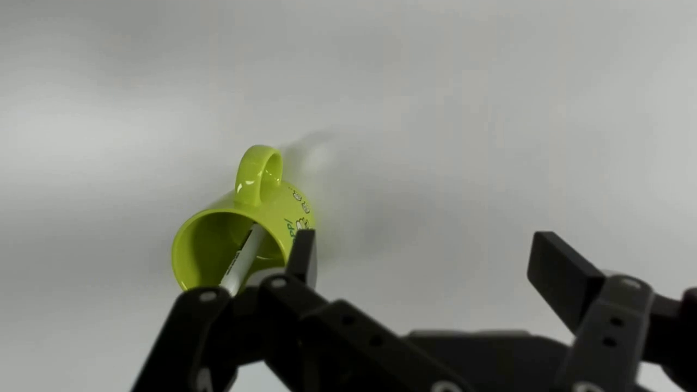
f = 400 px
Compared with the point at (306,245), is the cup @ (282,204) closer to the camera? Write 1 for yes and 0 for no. 0
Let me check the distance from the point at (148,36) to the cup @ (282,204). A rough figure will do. 182 millimeters.
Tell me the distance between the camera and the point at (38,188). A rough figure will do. 388 millimeters.
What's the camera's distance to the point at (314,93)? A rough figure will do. 330 millimeters.
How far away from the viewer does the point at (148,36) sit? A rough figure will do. 332 millimeters.
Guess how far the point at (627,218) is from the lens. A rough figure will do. 332 millimeters.
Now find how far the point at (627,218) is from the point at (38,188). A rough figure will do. 535 millimeters.
